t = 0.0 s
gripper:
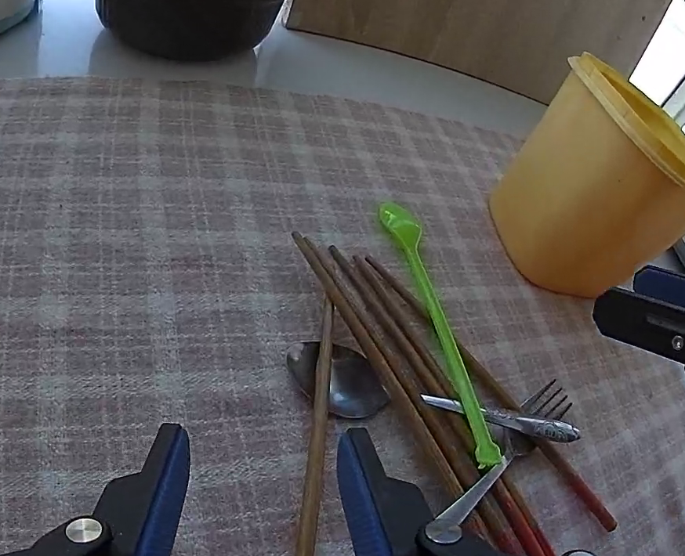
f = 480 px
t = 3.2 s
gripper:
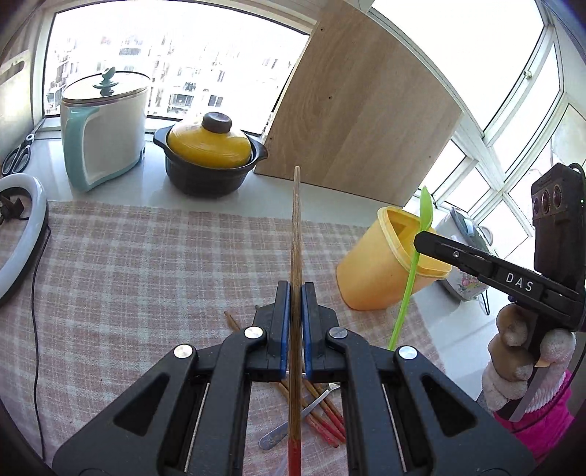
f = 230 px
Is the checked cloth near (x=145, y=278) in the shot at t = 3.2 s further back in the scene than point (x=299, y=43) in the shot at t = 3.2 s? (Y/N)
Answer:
N.
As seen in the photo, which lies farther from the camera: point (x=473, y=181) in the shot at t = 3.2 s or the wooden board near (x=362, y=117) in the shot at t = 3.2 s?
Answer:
Point (x=473, y=181) in the shot at t = 3.2 s lies farther out.
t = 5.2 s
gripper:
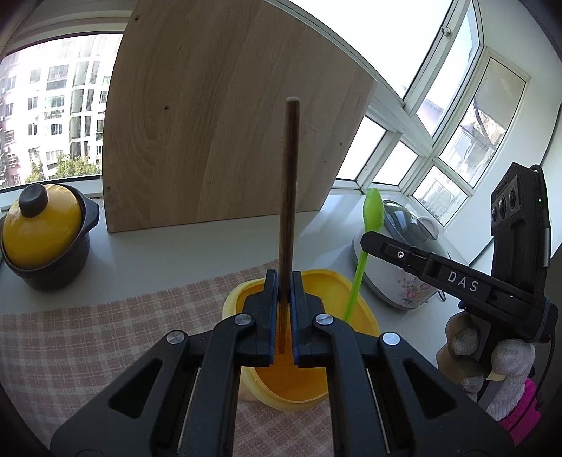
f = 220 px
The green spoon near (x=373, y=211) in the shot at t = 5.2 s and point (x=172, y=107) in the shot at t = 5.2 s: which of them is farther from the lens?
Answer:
I'd go with point (x=172, y=107) in the shot at t = 5.2 s.
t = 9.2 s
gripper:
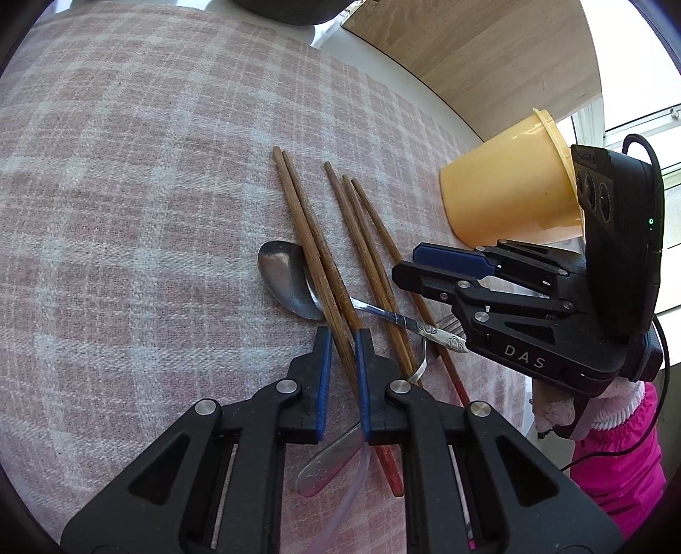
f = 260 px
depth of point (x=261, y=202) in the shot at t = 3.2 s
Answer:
41.3 cm or so.
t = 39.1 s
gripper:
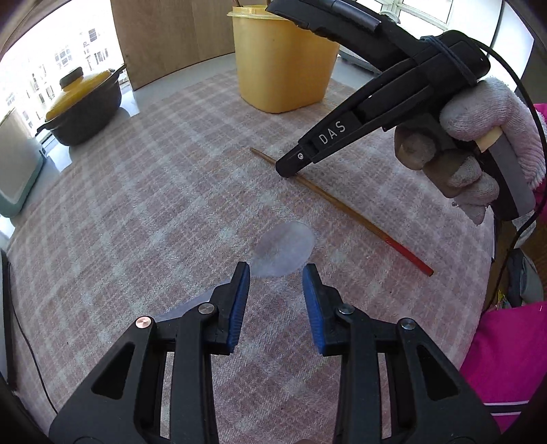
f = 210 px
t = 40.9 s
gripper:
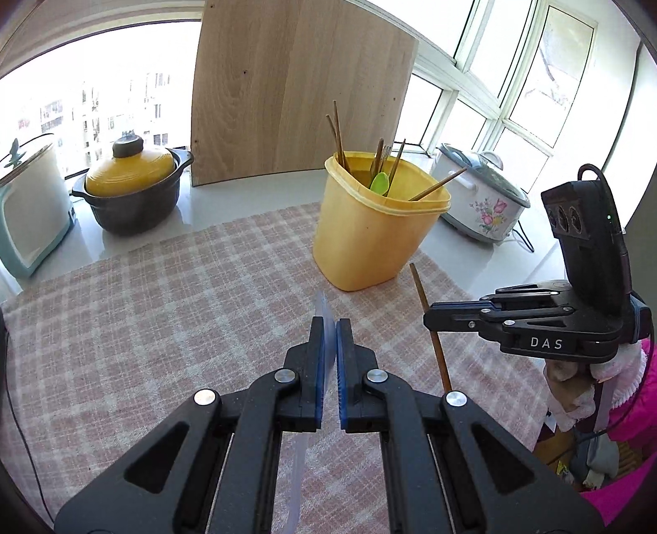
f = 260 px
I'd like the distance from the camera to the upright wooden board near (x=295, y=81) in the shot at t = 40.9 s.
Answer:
That's 38.6 cm.
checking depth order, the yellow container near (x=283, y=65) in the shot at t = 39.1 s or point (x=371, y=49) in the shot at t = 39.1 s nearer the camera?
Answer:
Point (x=371, y=49) in the shot at t = 39.1 s sits closer.
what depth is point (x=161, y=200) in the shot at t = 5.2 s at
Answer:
Somewhere near 31.8 cm.
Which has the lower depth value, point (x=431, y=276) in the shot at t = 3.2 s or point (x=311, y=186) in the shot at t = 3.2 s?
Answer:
Point (x=431, y=276) in the shot at t = 3.2 s is nearer.
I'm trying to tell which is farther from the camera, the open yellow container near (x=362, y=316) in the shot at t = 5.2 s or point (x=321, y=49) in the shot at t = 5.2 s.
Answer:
Probably point (x=321, y=49) in the shot at t = 5.2 s.
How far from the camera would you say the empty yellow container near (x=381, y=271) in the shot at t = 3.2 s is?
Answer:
That's 27.6 cm.
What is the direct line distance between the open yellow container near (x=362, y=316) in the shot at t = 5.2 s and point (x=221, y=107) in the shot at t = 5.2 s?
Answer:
roughly 33.4 cm
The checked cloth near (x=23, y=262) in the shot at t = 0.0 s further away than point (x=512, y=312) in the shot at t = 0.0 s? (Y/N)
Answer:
N.
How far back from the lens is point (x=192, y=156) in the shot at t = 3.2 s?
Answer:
Looks like 28.8 cm.
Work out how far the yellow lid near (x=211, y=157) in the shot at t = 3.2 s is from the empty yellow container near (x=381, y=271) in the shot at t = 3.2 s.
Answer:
Estimated: 28.2 cm.
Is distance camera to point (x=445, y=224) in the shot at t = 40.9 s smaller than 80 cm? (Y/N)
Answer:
Y.
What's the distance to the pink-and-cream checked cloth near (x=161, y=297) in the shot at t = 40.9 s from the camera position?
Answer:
That's 24.0 cm.
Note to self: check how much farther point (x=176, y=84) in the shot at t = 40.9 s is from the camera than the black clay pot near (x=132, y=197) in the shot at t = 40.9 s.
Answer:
About 10.2 cm further away.
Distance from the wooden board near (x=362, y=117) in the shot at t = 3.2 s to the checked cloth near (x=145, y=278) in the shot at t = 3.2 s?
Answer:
The distance is about 49.8 cm.
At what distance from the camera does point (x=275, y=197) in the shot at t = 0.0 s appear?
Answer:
Point (x=275, y=197) in the shot at t = 0.0 s sits about 27.3 cm away.
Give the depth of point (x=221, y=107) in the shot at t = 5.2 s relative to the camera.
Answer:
About 28.5 cm from the camera.
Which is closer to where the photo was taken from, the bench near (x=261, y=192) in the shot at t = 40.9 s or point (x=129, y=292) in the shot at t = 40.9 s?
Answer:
Looks like point (x=129, y=292) in the shot at t = 40.9 s.
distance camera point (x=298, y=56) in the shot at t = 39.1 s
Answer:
About 18.5 cm from the camera.
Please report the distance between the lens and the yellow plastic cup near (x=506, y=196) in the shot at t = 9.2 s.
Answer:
Maybe 19.1 cm.
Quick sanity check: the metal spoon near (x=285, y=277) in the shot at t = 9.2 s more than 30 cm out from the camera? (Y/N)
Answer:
N.
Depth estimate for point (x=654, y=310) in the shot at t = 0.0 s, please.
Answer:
Estimated at 15.3 cm.
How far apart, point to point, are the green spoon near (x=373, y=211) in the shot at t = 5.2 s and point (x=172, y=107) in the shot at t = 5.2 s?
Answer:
About 27.9 cm apart.
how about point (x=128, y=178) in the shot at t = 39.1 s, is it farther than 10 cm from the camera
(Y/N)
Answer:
Y.
